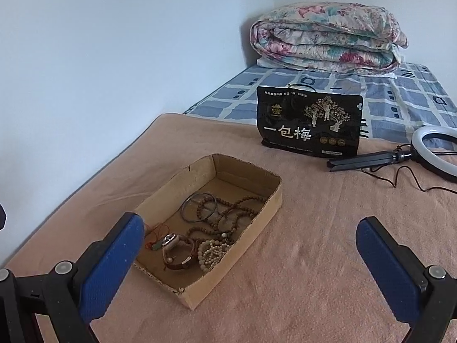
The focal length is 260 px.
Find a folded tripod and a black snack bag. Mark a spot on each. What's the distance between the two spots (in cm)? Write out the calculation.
Folded tripod: pixel (452, 154), depth ≈ 51.1 cm
Black snack bag: pixel (310, 124), depth ≈ 54.1 cm
Difference in the image plane ≈ 40.4 cm
Depth difference = 54.1 − 51.1 = 3.0 cm
Distance = √(difference in the image plane² + depth difference²) = √(40.4² + 3.0²) = 40.5 cm
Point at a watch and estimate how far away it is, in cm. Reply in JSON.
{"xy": [175, 250], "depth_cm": 37.1}
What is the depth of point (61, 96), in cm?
45.6
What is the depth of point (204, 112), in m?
0.845
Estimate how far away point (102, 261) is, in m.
0.072
